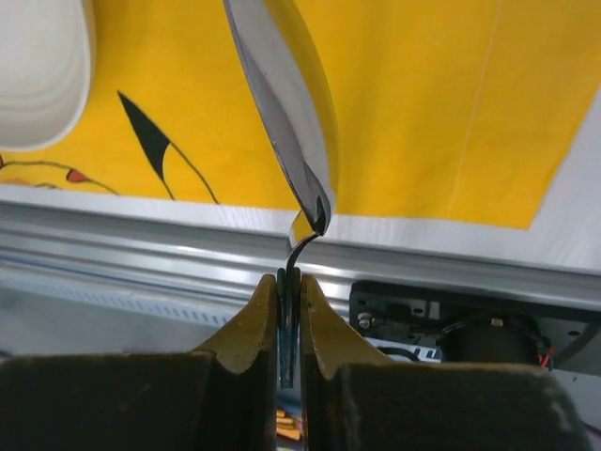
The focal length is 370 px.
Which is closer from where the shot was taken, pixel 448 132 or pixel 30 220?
pixel 448 132

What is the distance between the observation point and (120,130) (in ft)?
0.695

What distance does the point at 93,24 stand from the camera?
0.147 m

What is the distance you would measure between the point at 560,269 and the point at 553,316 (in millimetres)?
42

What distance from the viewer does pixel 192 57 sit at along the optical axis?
0.550 ft

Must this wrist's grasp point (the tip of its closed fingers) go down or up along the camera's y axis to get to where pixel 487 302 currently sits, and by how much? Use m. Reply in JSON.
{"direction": "down", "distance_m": 0.030}

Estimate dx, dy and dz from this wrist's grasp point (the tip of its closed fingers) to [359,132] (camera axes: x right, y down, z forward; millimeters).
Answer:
(32, -67, 28)

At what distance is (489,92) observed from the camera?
0.489 feet

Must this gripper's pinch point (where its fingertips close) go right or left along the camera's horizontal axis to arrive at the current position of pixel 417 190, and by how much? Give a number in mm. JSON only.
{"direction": "right", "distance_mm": 66}

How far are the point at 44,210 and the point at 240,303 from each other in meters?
0.184

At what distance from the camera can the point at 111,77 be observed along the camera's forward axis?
7.32 inches

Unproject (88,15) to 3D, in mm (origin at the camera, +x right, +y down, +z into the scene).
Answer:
(-83, -83, 142)

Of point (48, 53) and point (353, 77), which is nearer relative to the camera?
point (353, 77)

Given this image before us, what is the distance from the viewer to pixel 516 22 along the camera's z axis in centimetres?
12.9

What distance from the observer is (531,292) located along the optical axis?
0.754ft

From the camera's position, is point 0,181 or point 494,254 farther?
point 0,181

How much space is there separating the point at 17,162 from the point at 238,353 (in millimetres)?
273

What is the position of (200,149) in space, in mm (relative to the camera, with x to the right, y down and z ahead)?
(-57, -45, 210)

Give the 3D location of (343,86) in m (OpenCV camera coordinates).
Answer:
(0.019, -0.062, 0.161)

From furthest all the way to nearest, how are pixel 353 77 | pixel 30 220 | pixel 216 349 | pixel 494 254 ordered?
pixel 30 220 > pixel 494 254 > pixel 353 77 > pixel 216 349

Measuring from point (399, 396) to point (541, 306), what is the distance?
0.865 feet

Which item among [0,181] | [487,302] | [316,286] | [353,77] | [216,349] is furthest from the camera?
[0,181]

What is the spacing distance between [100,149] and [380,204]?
0.176 meters

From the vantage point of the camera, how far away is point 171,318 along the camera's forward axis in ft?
1.300

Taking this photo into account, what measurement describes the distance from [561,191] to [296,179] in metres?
0.148

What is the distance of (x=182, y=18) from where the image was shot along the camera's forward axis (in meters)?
0.155

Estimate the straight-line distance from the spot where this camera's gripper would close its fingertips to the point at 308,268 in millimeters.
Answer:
123
